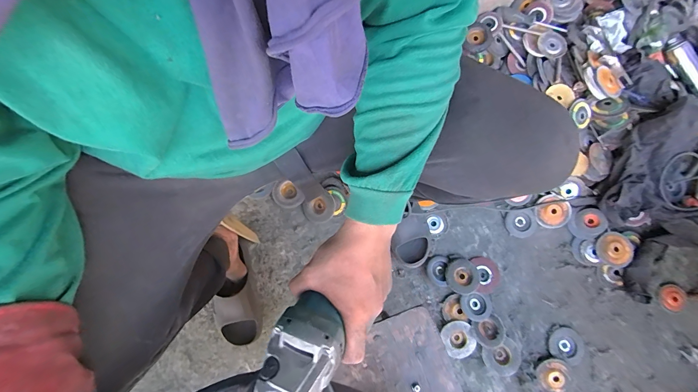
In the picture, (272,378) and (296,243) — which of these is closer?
(272,378)

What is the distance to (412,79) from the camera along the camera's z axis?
285mm

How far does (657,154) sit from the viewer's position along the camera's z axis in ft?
2.769

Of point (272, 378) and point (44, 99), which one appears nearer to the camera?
point (44, 99)

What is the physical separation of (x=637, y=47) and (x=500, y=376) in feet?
3.411

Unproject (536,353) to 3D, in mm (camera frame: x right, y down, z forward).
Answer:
(502, 424, 816)

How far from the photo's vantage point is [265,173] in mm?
387

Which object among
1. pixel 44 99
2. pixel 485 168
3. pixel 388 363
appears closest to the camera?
pixel 44 99

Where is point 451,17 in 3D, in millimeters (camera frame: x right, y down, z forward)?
(89, -155, 264)

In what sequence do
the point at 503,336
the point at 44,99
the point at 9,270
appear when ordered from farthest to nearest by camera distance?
the point at 503,336 → the point at 9,270 → the point at 44,99

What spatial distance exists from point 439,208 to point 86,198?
79.4cm

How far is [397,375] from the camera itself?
420 millimetres

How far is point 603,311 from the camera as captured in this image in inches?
33.42

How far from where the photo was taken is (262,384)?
25.5cm

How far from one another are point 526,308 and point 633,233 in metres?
0.390

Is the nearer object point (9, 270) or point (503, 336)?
point (9, 270)

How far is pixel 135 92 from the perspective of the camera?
20.9 centimetres

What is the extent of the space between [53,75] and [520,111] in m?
0.390

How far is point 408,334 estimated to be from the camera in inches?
17.05

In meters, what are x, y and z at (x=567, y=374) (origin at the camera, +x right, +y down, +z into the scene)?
(0.573, 0.469, 0.801)

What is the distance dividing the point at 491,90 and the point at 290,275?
0.712 meters

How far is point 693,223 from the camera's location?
2.716 ft

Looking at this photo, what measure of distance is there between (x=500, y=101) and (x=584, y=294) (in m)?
0.822
